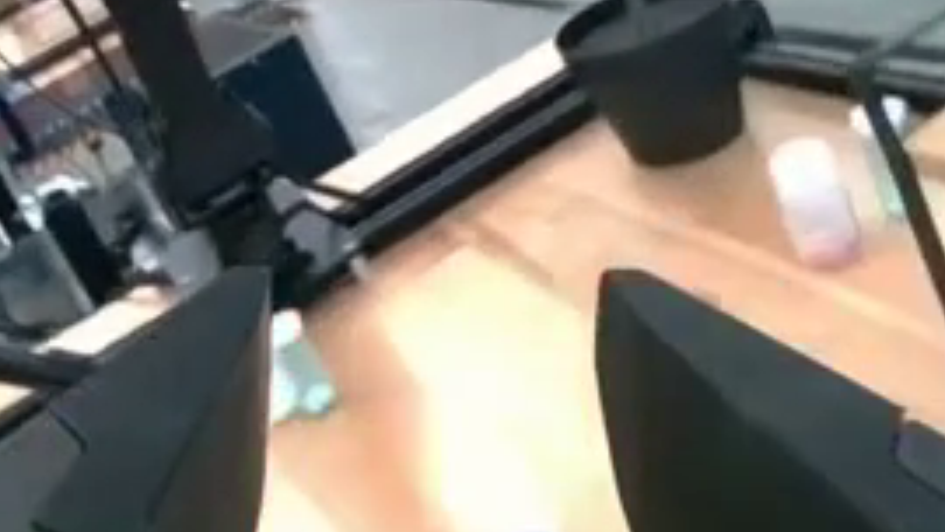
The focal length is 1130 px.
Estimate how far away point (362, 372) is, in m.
0.709
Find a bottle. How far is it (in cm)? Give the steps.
Location: (806, 180)
Endpoints: (792, 140), (833, 263)
Span in pixels = √((833 - 792)² + (263 - 140)²) = 130 px
Physical span ≈ 7.0 cm
Distance from the camera = focal length × physical span / span in pixels = 1130 × 7.0 / 130 = 60.8 cm
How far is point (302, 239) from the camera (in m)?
0.835
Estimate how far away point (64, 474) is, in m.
0.065
